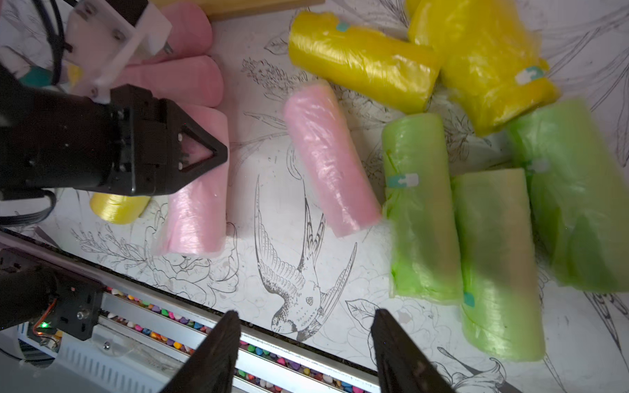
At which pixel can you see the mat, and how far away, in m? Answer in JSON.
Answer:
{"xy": [267, 138], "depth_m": 0.269}

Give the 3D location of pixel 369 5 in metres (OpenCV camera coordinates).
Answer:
(0.059, -0.193, 0.251)

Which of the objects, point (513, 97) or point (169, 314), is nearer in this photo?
point (513, 97)

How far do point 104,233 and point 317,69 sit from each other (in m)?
0.346

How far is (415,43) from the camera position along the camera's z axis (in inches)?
7.93

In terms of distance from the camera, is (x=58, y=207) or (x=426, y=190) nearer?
(x=426, y=190)

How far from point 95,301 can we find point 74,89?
10.73 inches

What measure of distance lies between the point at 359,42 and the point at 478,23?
89 mm

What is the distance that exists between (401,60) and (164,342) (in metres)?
0.390

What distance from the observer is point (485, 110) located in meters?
0.191

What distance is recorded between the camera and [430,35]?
195 millimetres

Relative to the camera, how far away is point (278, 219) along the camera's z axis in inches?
10.36

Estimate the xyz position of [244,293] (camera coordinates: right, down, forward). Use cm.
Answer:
(-8.1, 10.4, 26.8)

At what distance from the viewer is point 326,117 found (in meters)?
0.211

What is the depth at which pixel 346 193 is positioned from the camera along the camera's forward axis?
205 mm

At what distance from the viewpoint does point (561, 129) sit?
177 millimetres

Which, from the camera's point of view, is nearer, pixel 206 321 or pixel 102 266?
pixel 206 321

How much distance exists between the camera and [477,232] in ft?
0.612
